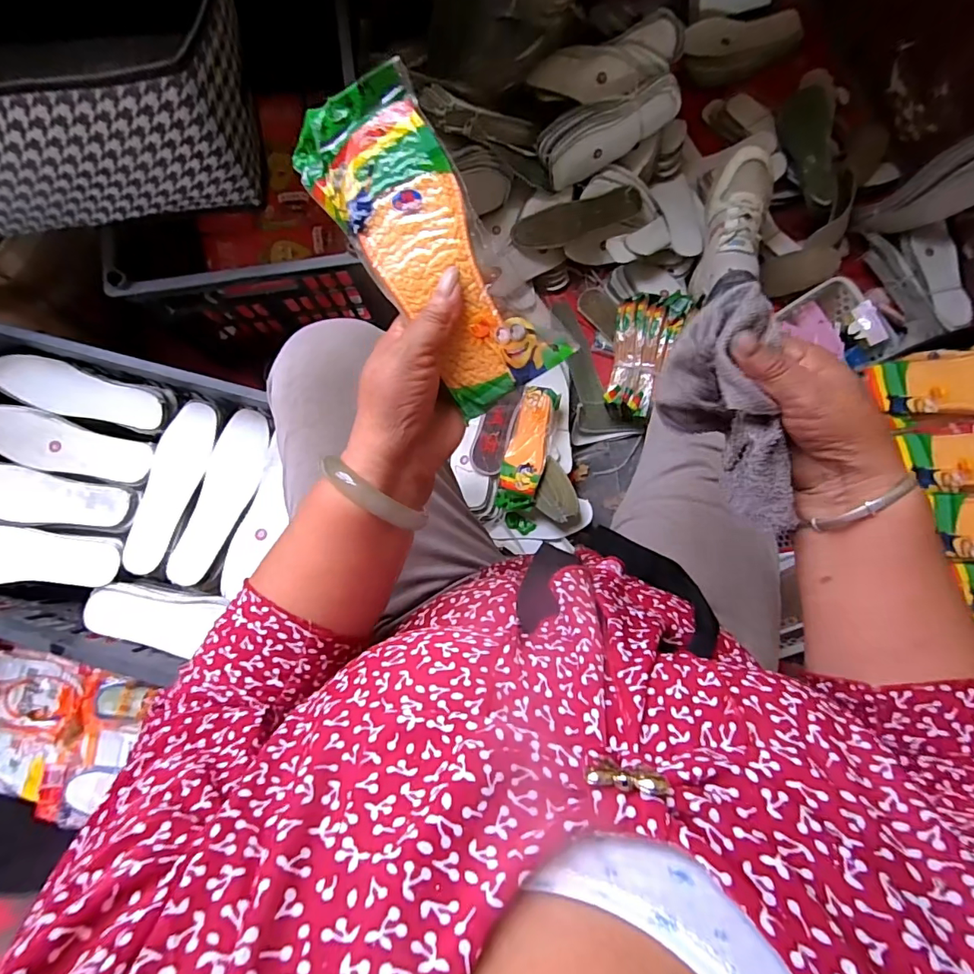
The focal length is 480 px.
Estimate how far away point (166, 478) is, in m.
0.610
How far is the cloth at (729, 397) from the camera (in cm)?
30.8
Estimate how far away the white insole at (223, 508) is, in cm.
60.8
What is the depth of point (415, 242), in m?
0.284
